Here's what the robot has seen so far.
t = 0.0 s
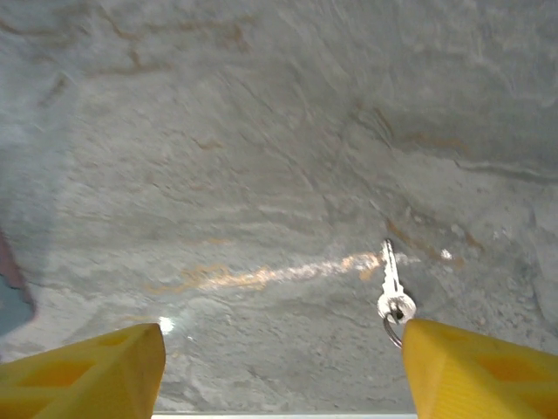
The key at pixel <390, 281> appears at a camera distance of 15.1 cm.
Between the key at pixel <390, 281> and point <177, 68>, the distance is 13.5 cm.
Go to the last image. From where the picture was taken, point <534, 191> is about 12.8 cm away.
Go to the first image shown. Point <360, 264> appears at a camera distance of 15.3 cm.
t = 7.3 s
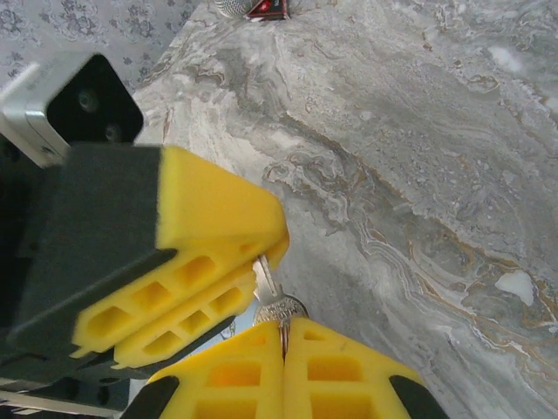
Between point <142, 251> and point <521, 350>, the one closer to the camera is point <142, 251>.
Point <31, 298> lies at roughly 7.2 cm from the camera.
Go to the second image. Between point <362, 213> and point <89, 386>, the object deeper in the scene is point <362, 213>.
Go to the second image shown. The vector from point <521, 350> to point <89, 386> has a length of 22.8 cm.
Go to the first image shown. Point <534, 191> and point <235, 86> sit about 12.7 cm from each other.
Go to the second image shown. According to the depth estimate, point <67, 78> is 13.0 cm from the camera.
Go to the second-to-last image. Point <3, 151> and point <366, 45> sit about 20.4 cm from each other.
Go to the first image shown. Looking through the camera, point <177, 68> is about 15.4 cm away.
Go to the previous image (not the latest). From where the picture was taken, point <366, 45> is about 13.1 cm away.
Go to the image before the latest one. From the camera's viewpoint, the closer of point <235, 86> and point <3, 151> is point <235, 86>.
